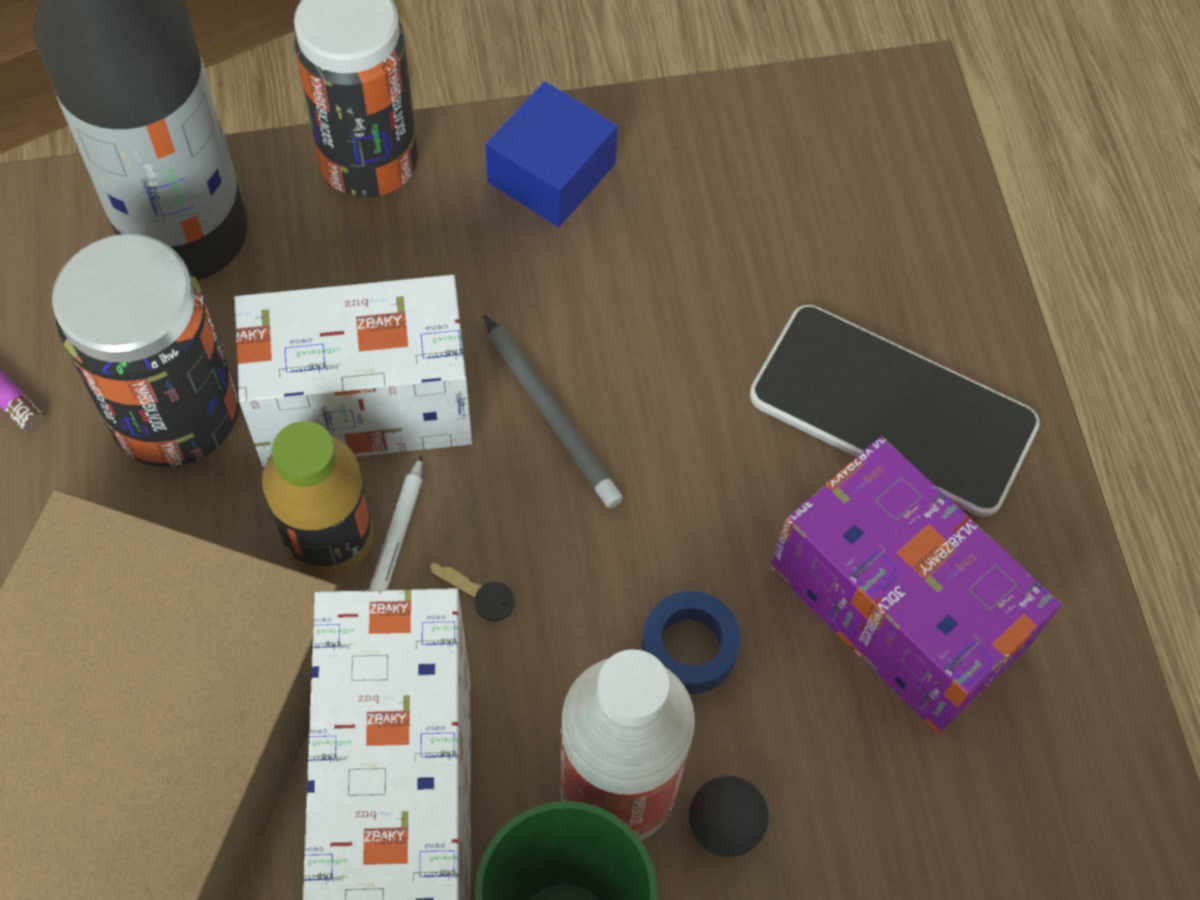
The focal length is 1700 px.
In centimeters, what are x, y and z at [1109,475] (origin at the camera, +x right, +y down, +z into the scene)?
(59.5, 3.0, 198.8)

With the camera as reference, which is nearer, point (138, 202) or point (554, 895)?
point (554, 895)

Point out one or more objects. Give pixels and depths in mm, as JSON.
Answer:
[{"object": "ball", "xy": [728, 816], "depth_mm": 831}, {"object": "bottle", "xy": [626, 739], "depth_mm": 736}]

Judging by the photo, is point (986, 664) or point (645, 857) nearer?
point (645, 857)

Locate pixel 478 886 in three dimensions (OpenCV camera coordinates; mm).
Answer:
(-53, 190, 740)

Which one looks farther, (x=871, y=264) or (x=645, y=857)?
(x=871, y=264)

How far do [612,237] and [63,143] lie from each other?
4.413 feet

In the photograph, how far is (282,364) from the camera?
2.903 ft

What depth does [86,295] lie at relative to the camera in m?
0.837

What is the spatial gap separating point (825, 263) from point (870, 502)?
19.9 centimetres

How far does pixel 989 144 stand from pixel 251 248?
1400 millimetres

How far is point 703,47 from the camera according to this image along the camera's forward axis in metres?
2.240

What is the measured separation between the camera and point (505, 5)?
2.261m

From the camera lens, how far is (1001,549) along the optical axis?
86.3 centimetres

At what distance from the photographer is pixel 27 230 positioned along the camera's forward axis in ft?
3.313

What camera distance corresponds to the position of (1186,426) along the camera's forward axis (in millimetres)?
2019

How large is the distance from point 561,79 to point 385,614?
154.9 centimetres

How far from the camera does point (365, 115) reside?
3.110ft
